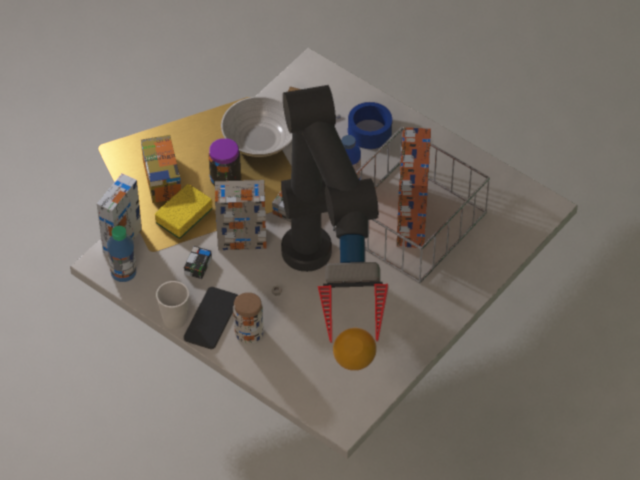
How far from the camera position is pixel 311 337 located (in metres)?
4.673

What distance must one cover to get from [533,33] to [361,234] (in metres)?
1.921

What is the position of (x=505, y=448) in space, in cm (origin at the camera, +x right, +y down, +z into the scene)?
(44.1, 49.6, 531.7)

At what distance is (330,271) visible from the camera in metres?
4.355

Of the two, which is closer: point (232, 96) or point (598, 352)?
point (598, 352)

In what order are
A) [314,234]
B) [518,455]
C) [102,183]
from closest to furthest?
[314,234] → [518,455] → [102,183]

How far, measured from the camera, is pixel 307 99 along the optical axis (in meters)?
4.350

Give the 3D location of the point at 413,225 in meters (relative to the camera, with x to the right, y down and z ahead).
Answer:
(0.199, -0.031, 4.757)

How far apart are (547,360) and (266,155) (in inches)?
39.07

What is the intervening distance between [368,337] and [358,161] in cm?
63.8

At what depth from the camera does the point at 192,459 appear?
5.299 m

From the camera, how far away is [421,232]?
4.774 m

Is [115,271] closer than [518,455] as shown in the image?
Yes

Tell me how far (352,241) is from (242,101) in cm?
75.5

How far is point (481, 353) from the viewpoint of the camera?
5.486m

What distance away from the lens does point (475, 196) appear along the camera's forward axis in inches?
187.71

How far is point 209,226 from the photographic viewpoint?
4854mm

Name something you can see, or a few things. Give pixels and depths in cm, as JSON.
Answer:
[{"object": "box", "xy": [197, 262], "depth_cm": 476.0}, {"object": "sponge", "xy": [183, 211], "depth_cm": 483.7}]
